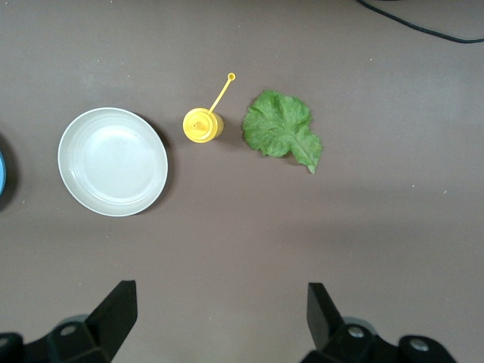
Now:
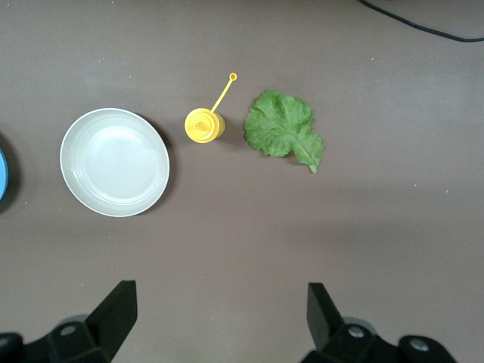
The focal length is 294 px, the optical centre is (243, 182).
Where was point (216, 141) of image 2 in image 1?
[214, 141]
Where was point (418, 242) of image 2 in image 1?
[416, 242]
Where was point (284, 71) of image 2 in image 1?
[283, 71]
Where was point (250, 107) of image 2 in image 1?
[249, 107]
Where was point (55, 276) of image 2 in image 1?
[53, 275]
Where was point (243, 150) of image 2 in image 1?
[241, 150]
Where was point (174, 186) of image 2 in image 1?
[172, 186]
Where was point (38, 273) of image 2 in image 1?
[36, 272]
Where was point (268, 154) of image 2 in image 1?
[267, 154]
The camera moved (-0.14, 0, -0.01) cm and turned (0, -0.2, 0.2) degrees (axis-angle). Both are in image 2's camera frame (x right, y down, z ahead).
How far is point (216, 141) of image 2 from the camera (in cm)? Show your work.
In image 1: (214, 141)
Lens distortion: small
Corrected for the turn = (214, 141) rotated by (0, 0.2, -0.2) degrees = (215, 141)
Parallax in x = 215 - 216 = -1 px, too small to triangulate
Depth by eye ~ 54.4 cm
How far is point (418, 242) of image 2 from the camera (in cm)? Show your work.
In image 1: (416, 242)
Lens distortion: small
Corrected for the turn = (416, 242) rotated by (0, 0.2, -0.2) degrees = (418, 242)
Parallax in x = 418 - 418 = 0 px, too small to triangulate
Depth by eye ~ 58.0 cm
